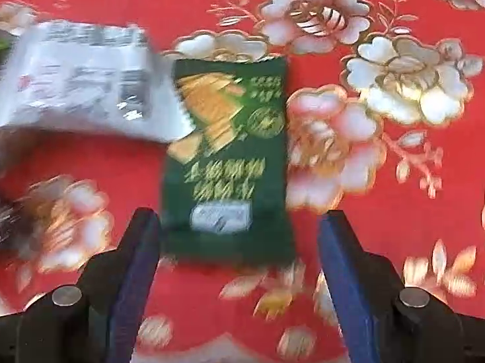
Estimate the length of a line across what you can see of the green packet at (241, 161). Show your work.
True size ≈ 4.7 cm
Endpoints: (166, 162), (285, 161)
Size in the image = √((285 - 166)² + (162 - 161)²) = 119 px
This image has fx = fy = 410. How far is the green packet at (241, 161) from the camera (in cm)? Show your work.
Distance = focal length × true size / size in the image = 410 × 4.7 / 119 = 16.2 cm
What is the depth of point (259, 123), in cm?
16.2
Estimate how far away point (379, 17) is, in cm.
20.3
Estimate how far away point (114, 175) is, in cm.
16.7
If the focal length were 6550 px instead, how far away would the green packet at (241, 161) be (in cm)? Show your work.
Distance = focal length × true size / size in the image = 6550 × 4.7 / 119 = 258.7 cm
